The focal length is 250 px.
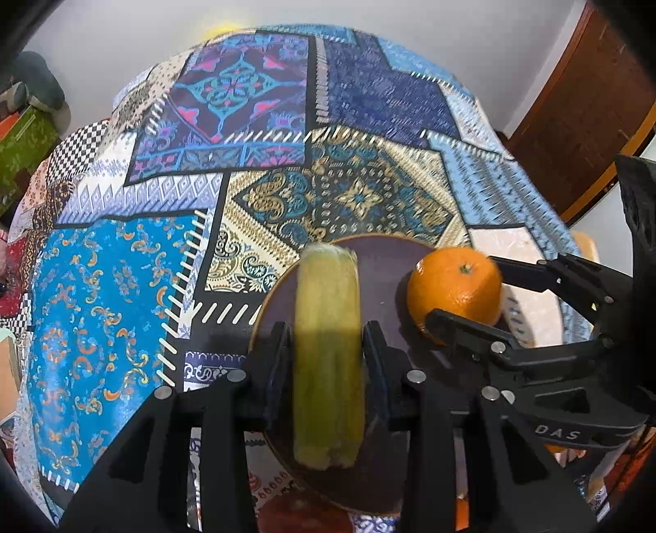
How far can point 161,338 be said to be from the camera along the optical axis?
0.411 ft

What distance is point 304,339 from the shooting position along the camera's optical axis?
0.092 m

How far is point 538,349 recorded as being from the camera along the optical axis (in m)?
0.076

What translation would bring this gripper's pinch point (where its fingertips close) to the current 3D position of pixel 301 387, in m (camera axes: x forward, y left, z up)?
(-0.045, 0.010, -0.011)

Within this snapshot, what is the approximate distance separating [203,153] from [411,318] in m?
0.237

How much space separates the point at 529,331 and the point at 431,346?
0.126 metres

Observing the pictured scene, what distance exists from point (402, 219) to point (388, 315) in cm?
9.2

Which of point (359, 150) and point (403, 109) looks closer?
point (359, 150)

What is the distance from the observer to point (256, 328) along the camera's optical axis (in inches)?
5.14

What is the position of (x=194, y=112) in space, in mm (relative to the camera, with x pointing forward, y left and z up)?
(223, 156, 177)

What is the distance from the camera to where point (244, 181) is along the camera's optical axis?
0.667 ft

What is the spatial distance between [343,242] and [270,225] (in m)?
0.057

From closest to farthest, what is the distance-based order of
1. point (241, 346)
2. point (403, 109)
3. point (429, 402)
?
1. point (429, 402)
2. point (241, 346)
3. point (403, 109)

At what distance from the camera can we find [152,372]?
0.115 meters

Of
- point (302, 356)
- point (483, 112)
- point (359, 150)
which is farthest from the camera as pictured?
point (483, 112)

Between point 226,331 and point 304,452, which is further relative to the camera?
point 226,331

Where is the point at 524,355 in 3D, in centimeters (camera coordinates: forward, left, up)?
(7.7, -8.2, -3.8)

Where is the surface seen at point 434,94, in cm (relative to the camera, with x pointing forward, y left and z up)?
(30.3, -16.5, 26.5)

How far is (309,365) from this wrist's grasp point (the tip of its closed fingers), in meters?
0.043

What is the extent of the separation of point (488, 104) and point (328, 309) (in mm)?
2075

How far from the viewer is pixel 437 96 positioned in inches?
11.97

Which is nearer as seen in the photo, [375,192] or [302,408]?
[302,408]

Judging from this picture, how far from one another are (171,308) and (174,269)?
3.4cm

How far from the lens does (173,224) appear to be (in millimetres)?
178

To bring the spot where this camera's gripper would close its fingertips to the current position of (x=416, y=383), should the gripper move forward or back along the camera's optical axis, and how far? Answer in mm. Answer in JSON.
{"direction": "back", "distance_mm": 58}

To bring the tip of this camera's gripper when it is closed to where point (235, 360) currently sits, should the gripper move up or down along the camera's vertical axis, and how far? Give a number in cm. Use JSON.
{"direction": "down", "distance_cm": 2.0}

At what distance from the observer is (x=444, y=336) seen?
0.392ft
